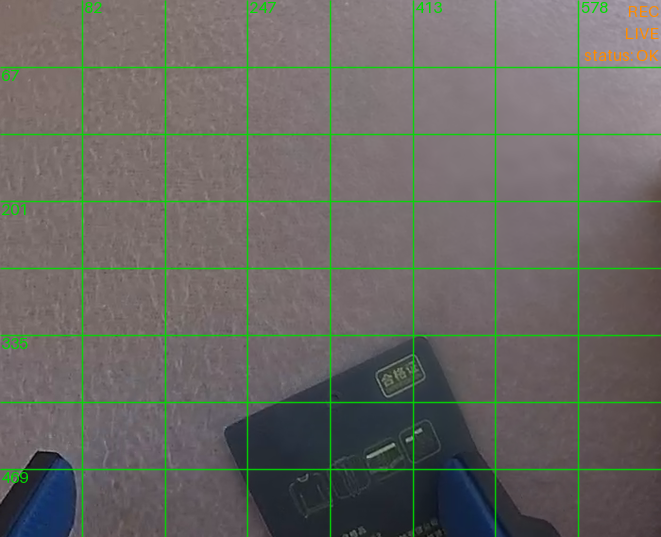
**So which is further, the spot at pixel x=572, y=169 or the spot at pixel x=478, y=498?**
spot at pixel x=572, y=169

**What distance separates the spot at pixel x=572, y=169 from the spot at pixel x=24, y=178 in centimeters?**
14.0

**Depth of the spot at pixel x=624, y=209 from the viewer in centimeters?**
13.3

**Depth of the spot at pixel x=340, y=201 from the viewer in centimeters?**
13.4

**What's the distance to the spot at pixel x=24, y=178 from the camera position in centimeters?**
13.7

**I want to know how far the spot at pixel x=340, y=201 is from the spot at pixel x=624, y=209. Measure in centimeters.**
7.2

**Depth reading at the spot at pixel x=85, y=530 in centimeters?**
11.8

